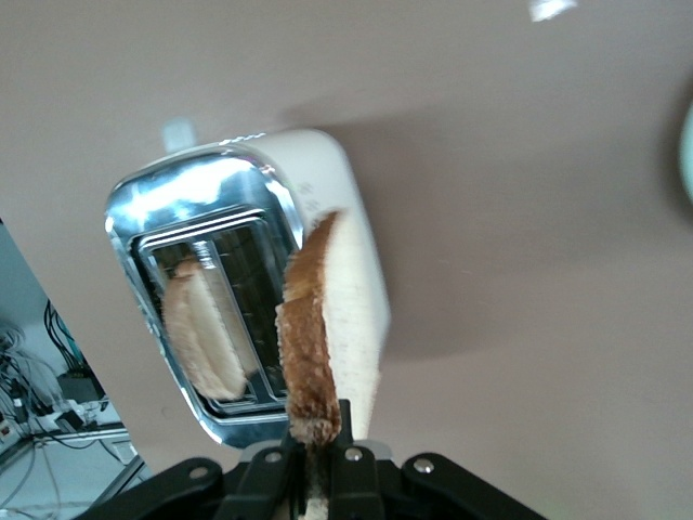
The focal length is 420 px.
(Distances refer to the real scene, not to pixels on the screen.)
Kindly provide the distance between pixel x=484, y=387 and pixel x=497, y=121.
12 inches
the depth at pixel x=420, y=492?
4 inches
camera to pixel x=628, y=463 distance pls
19 inches
